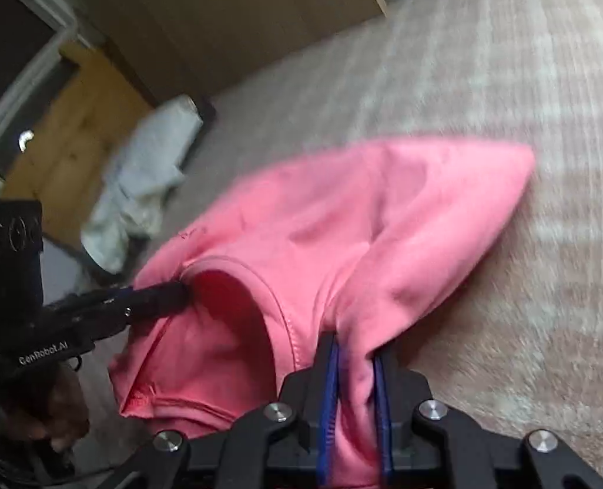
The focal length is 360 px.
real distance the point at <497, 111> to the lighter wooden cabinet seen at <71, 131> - 75 cm
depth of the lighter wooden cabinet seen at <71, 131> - 61 cm
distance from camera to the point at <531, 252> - 13 cm
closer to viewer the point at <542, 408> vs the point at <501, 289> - The point at <542, 408>
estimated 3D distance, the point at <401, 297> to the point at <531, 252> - 7 cm
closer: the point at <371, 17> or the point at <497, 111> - The point at <497, 111>
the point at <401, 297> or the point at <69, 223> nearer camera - The point at <401, 297>
